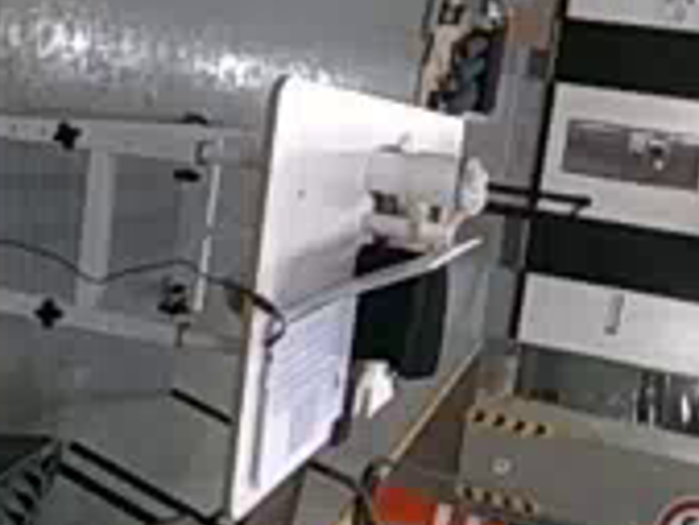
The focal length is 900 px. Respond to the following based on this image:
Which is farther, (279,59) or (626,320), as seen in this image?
(626,320)

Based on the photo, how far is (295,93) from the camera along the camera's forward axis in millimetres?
1168

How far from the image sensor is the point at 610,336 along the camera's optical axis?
8.406 metres

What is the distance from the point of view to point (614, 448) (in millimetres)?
7324

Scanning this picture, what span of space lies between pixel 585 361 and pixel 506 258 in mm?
1247

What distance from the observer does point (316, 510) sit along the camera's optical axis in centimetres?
436.8

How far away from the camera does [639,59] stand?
7.978 meters

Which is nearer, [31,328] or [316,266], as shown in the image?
[316,266]

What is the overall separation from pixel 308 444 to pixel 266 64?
1.666 meters

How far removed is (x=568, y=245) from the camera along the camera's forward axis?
8361 mm

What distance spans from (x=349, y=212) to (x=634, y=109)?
720.0cm

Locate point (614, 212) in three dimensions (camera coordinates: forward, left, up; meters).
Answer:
(8.236, -2.475, 0.469)

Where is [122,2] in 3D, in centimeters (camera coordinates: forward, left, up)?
(205.9, 52.6, 60.8)

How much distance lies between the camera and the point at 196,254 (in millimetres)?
2451

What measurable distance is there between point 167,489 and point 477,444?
536.4cm

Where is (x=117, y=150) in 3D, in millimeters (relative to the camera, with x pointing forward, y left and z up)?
(1358, 347, 171)

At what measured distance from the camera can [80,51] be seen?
76.83 inches

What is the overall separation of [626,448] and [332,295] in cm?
654.1

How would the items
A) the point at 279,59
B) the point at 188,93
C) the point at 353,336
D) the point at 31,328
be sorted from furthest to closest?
the point at 279,59 > the point at 188,93 > the point at 31,328 > the point at 353,336

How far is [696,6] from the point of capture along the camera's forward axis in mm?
7768

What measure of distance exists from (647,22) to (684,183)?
1516 millimetres

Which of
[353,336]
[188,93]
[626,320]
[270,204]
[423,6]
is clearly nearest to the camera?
[270,204]
